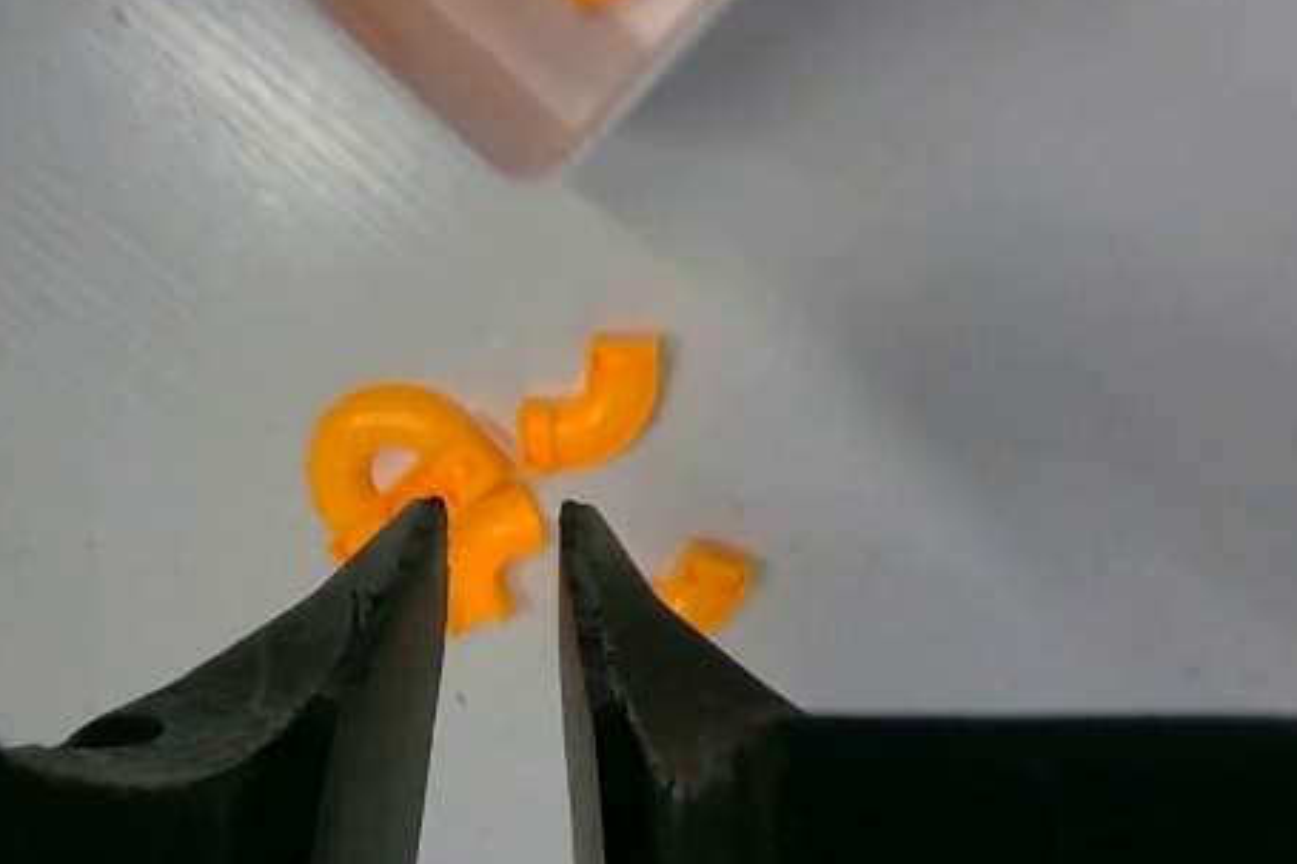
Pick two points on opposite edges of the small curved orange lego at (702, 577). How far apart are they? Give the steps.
Actual size ≈ 1.8 cm
Edges: (678, 559), (737, 604)
Apparent size = sqrt((737 - 678)^2 + (604 - 559)^2) = 74 px
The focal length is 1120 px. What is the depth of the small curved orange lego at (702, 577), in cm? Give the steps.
Depth = focal length * actual size / apparent size = 1120 * 1.8 / 74 = 27.2 cm
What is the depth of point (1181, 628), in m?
0.256
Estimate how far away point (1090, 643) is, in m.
0.261
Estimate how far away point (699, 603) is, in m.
0.267
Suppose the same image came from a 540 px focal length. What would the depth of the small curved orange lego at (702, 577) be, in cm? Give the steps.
Depth = focal length * actual size / apparent size = 540 * 1.8 / 74 = 13.1 cm
